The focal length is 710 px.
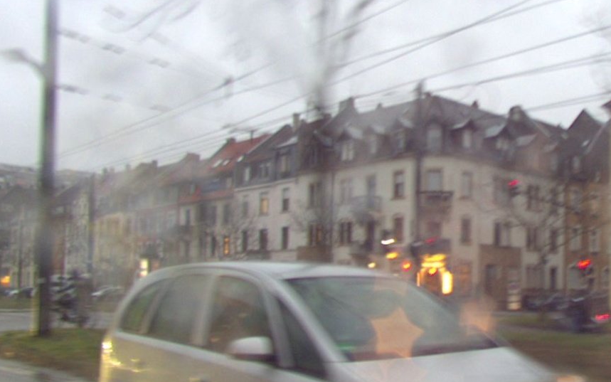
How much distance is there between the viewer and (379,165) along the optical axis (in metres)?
56.9

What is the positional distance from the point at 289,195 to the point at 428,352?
6285 cm

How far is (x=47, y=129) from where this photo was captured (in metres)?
17.5

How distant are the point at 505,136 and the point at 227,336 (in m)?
55.8

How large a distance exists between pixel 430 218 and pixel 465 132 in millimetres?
7135

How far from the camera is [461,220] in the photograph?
53765 millimetres

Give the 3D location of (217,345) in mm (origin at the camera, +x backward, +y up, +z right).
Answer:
(-4432, -914, -524)

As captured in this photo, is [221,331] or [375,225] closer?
[221,331]

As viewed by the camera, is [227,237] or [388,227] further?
[227,237]

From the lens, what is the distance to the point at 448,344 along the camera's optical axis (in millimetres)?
4886

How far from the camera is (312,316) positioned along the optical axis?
556 centimetres

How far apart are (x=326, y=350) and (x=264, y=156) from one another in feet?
235

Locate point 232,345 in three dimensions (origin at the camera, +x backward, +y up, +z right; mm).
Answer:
(-4431, -918, -433)

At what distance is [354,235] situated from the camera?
5937 centimetres

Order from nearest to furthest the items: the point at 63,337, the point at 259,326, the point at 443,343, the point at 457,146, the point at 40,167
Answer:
the point at 259,326 → the point at 443,343 → the point at 40,167 → the point at 63,337 → the point at 457,146

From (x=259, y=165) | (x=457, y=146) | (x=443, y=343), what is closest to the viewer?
(x=443, y=343)

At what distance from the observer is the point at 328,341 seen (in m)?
5.49

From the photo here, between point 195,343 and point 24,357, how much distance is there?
11352 mm

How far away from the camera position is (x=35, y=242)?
56.1 ft

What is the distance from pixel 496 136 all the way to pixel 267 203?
24.1 m

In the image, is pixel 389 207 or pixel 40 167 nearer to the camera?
pixel 40 167

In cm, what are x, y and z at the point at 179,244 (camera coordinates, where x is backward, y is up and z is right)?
(-8349, -594, -1367)

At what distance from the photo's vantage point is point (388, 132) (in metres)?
59.9
